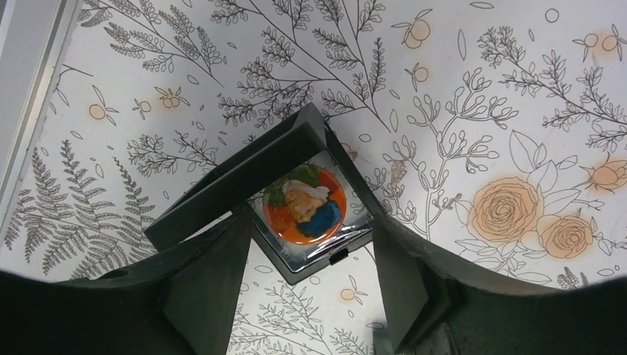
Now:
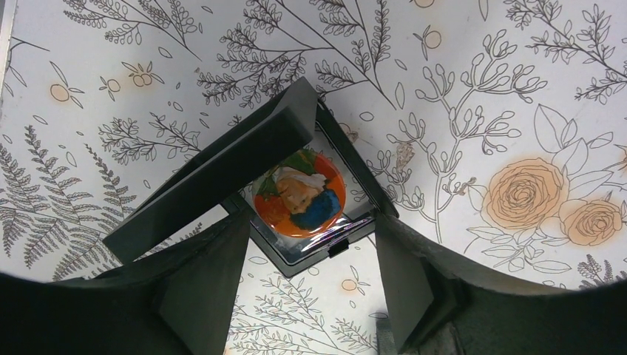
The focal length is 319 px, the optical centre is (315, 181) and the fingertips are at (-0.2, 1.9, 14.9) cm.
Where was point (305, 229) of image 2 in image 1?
[309, 236]
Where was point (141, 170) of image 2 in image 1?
[162, 182]
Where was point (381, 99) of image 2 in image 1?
[377, 123]
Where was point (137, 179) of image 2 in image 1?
[157, 190]
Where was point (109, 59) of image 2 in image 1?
[144, 84]
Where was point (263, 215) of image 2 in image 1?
[271, 223]
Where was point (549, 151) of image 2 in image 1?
[524, 171]
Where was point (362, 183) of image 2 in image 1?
[361, 196]
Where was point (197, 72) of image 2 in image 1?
[219, 97]
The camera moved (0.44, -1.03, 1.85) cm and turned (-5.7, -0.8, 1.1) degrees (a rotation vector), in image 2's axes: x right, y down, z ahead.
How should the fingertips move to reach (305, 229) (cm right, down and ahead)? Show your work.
Match in image 1: (309, 236)
Lens distortion: small
Corrected for the turn = (309, 236) rotated by (5.7, 0.8, -1.1) degrees = (314, 204)
Shift in y = 204 - 229 = -25 px
Pixels from centre = 204 - 181 = 23 px
Depth = (focal length · move down - pixels from centre · move ahead) / shift = (319 · (-1.03) - 23 · 1.85) / (-25) = (-328.57 - 42.55) / (-25) = -371.12 / (-25) = 14.8 cm
Right of the camera = (x - centre x) · depth / focal length = (305 - 315) · 14.8 / 319 = -0.5 cm
Down from the camera = (y - centre y) · depth / focal length = (229 - 181) · 14.8 / 319 = 2.2 cm
From the fingertips = (right, down, depth) - fingertips = (-0.5, 2.2, 14.8) - (-0.2, 1.9, 14.9) = (-0.3, 0.3, -0.1) cm
Between the fingers? yes
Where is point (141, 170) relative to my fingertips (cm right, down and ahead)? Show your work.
Match in image 1: (162, 182)
Lens distortion: small
Corrected for the turn = (162, 182) rotated by (5.7, 0.8, -1.1) degrees = (167, 153)
Shift in x = 167 - 141 = 26 px
Pixels from centre = 167 - 315 = -148 px
Depth = (focal length · move right - pixels from centre · move ahead) / shift = (319 · 0.44 - (-148) · 1.85) / 26 = (140.36 - (-273.8)) / 26 = 414.16 / 26 = 15.9 cm
Right of the camera = (x - centre x) · depth / focal length = (141 - 315) · 15.9 / 319 = -8.7 cm
Down from the camera = (y - centre y) · depth / focal length = (170 - 181) · 15.9 / 319 = -0.5 cm
From the fingertips = (right, down, depth) - fingertips = (-8.7, -0.5, 15.9) - (-0.2, 1.9, 14.9) = (-8.5, -2.4, 1.0) cm
Between the fingers? no
